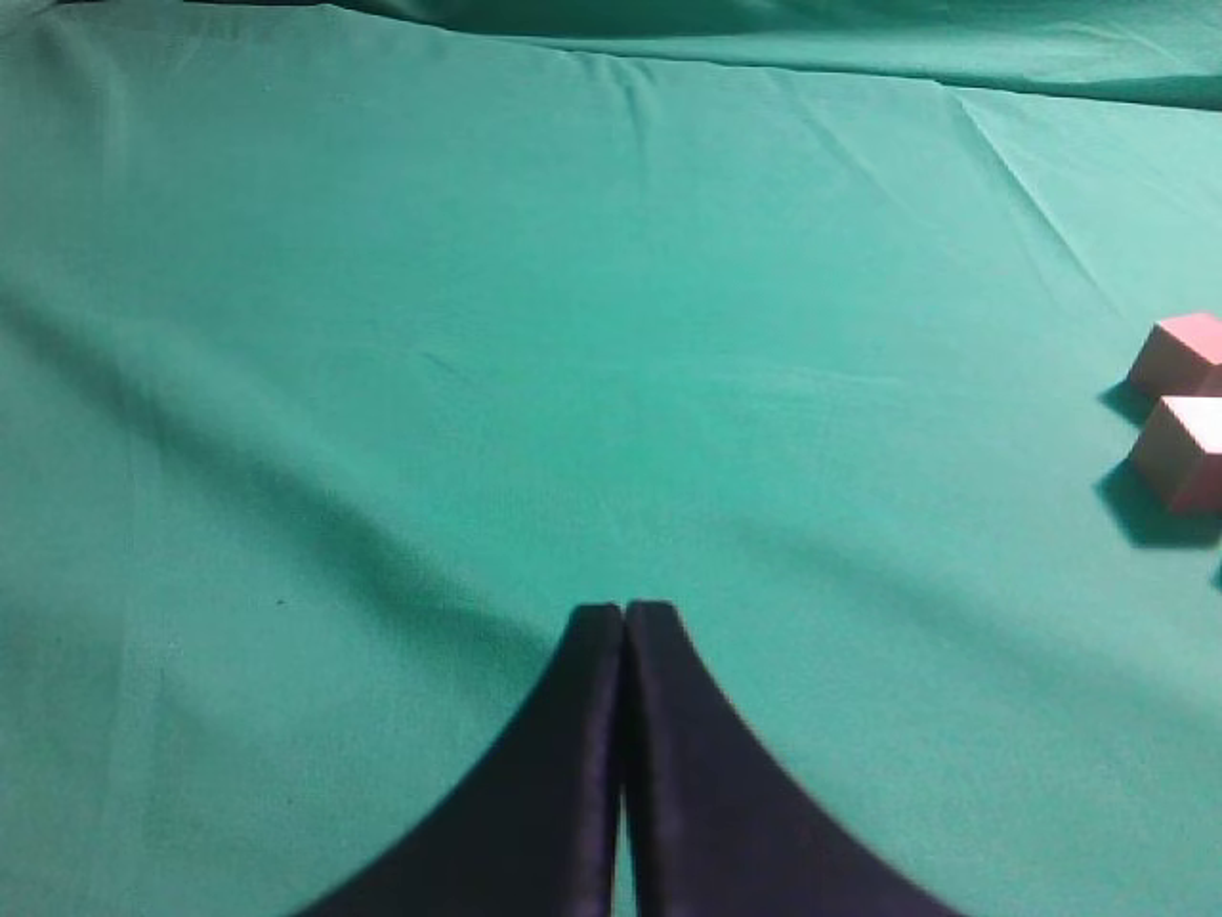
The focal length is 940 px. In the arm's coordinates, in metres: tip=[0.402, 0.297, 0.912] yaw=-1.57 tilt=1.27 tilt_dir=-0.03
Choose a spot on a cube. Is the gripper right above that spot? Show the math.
Cube: at (1177, 453)
Where the gripper would land: below the image
Error right in the image: about 0.183 m
Error up in the image: about 0.157 m
Image right, in the arm's axes = (cos(yaw), sin(yaw)) = (cos(-1.57), sin(-1.57)) = (0.001, -1.000)
Image up, in the arm's axes = (-sin(yaw), cos(yaw)) = (1.000, 0.001)
Move = error right * image right + error up * image up = 0.183 * (0.001, -1.000) + 0.157 * (1.000, 0.001) = (0.157, -0.183) m
New position = tip + move = (0.402, 0.297) + (0.157, -0.183) = (0.559, 0.114) m
Distance to move = sqrt(0.157^2 + (-0.183)^2) = 0.241 m
Lined up (within 0.02 m)? 0.241 >= 0.02, so no
